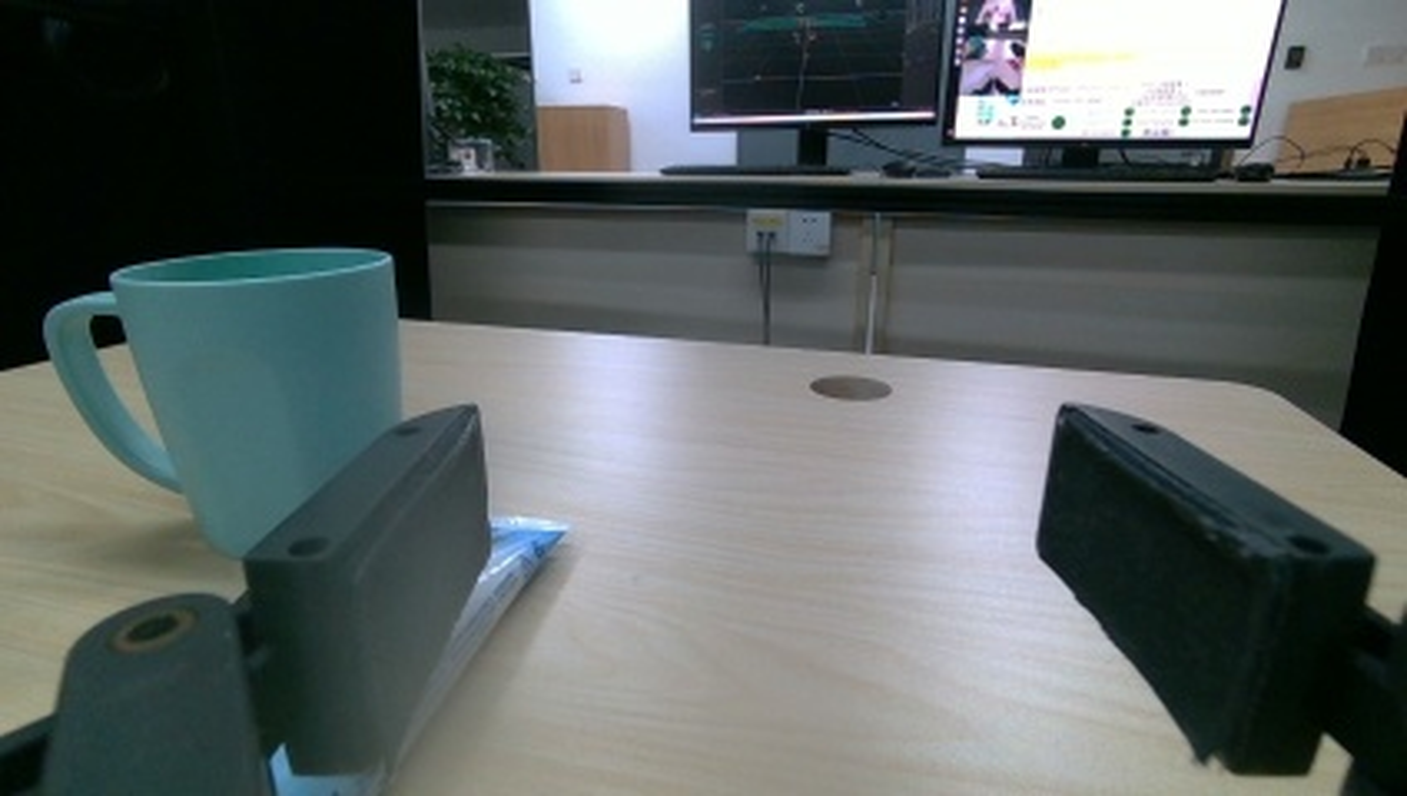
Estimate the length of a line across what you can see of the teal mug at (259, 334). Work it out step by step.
Real size ≈ 11.6 cm
Edges: (119, 456), (360, 248)
Apparent size = √((360 − 119)² + (456 − 248)²) = 318 px
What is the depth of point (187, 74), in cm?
122.8
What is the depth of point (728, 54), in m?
1.729
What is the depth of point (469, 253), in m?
1.670
